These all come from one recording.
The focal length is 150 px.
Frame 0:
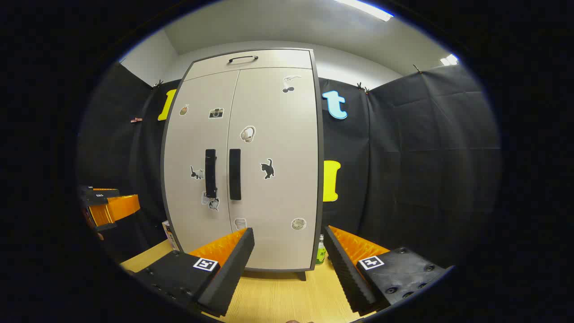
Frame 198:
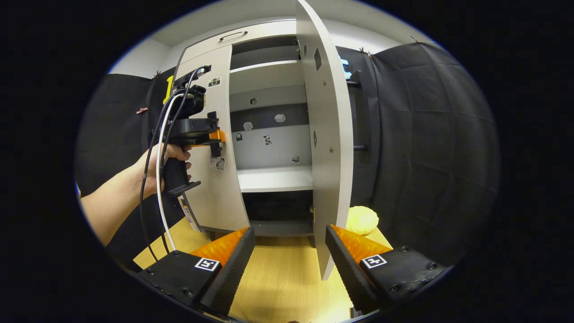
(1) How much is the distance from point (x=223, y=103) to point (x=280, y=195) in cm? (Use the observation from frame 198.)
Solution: 53.3cm
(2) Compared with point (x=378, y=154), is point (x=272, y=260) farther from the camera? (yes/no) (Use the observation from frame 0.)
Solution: No
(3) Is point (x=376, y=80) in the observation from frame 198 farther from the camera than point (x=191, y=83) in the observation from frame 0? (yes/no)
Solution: Yes
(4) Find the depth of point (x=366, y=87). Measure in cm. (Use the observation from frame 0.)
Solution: 101.3cm
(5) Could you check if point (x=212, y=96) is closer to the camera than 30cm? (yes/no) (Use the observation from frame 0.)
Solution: No
